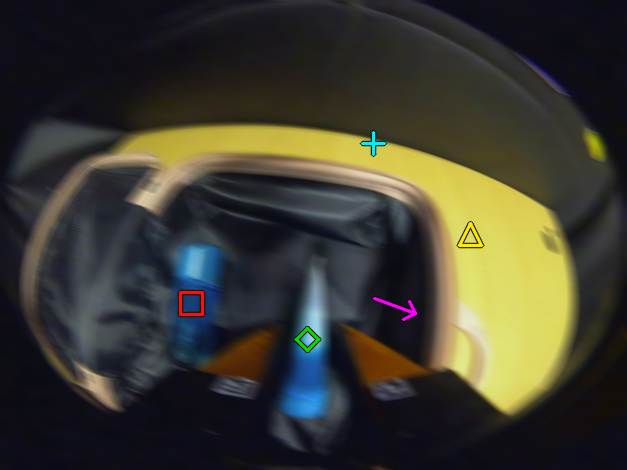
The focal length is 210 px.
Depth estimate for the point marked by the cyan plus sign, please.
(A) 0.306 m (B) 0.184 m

(A)

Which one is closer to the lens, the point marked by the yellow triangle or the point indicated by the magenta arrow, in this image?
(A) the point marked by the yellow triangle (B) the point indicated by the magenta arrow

(B)

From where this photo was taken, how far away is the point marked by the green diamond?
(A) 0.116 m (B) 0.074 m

(A)

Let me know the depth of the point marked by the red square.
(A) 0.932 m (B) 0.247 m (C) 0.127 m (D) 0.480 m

(C)

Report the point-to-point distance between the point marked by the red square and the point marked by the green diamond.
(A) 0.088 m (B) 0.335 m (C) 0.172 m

(A)

